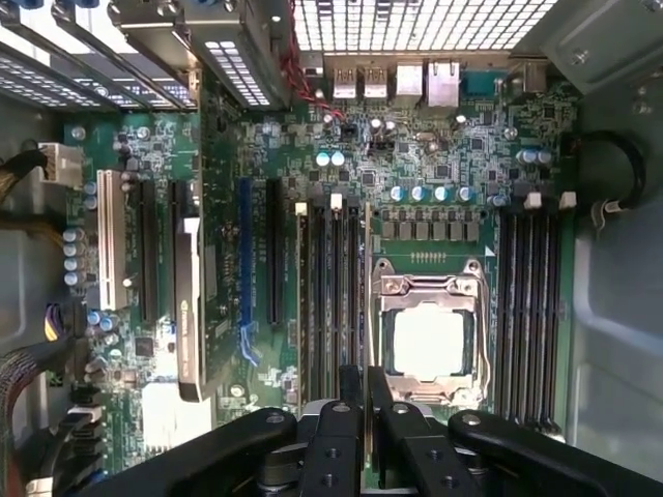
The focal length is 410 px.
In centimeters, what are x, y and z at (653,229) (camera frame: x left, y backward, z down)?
(-15.5, -19.4, -1.2)

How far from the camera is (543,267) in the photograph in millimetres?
251

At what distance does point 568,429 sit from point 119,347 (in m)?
0.29

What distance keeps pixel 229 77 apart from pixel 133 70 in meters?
0.05

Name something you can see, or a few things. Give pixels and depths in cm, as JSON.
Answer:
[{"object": "CPU socket", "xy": [430, 342], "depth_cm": 25.1}, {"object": "white latches", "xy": [336, 203], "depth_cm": 23.6}]

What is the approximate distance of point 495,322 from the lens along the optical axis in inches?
10.08

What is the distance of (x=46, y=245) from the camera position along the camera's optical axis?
0.25 metres

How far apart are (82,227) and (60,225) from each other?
13 mm

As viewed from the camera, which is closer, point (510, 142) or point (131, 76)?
point (131, 76)

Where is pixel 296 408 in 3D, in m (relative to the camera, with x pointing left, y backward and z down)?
(0.022, -0.263, 0.100)

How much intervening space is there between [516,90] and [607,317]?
139 mm

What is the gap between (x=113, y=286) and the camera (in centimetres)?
24.7

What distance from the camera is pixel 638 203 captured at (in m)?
0.20

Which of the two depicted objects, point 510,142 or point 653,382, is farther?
point 510,142

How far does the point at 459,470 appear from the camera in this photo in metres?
0.08

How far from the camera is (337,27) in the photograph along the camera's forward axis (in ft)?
0.61

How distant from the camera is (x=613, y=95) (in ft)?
0.70

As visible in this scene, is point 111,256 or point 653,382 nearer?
point 653,382
